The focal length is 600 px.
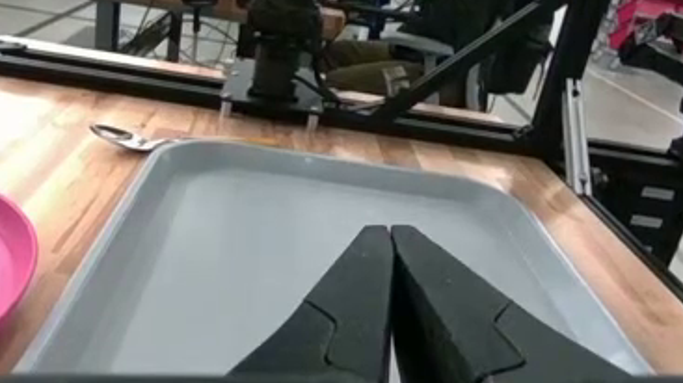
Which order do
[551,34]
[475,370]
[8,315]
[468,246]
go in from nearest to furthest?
1. [475,370]
2. [8,315]
3. [468,246]
4. [551,34]

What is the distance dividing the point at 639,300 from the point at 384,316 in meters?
0.502

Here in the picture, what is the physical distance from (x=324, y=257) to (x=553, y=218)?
28.0 centimetres

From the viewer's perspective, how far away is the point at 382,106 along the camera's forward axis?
2.475ft

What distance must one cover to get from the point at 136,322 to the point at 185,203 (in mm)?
160

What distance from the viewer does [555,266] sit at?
0.501 metres

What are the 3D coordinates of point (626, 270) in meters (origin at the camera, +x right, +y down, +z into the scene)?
(0.257, 0.071, 0.550)

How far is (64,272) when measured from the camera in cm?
39.8

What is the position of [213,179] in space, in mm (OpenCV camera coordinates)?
(-119, -12, 561)

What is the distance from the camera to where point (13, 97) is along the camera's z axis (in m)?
0.649

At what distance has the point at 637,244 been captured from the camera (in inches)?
23.58

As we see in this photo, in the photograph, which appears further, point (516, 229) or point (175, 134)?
point (175, 134)

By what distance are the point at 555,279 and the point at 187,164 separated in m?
0.338

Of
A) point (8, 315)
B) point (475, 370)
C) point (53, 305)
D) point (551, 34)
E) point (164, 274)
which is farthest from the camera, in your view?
point (551, 34)

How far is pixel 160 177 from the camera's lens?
1.706 feet

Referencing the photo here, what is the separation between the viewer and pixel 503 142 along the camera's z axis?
2.573ft

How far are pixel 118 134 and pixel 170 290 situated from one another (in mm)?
253

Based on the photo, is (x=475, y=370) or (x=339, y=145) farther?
(x=339, y=145)

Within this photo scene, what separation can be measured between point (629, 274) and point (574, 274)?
0.095 meters

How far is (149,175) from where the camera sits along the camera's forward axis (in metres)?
0.498

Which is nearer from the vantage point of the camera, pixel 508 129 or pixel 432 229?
pixel 432 229

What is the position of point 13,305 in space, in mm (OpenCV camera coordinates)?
(-174, 61, 323)

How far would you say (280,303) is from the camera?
408mm
